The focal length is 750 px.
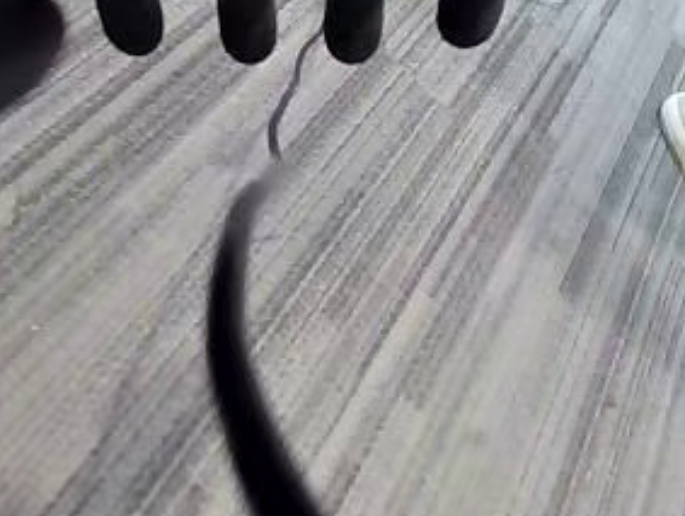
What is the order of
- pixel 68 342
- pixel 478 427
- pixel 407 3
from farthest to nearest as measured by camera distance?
pixel 407 3, pixel 478 427, pixel 68 342

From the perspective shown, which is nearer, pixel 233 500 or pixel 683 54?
pixel 233 500

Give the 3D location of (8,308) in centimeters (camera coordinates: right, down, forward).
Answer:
(-23.8, 3.5, 54.7)

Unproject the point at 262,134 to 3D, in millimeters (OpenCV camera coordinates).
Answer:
(-76, -119, 714)

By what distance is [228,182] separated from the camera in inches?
26.50

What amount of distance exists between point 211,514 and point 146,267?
0.192 meters

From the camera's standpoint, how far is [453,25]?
0.576ft

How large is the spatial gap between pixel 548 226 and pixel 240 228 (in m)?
0.375

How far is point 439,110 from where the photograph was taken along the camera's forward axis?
84.5 cm

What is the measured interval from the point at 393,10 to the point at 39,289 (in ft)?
1.713

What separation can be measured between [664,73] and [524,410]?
0.592 meters

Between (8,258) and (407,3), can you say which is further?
(407,3)

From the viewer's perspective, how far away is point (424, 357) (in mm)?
702

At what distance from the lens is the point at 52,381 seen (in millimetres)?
542

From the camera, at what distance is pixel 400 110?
817mm

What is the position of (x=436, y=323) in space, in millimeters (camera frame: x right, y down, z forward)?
(90, 61, 725)

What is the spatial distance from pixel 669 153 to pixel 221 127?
624 millimetres

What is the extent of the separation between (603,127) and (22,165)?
2.288ft

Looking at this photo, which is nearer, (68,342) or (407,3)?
(68,342)

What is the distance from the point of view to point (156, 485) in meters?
0.548

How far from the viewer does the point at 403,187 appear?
2.537 ft

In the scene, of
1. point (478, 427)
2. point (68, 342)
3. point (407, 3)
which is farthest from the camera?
point (407, 3)

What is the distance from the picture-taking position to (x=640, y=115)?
1.004 meters
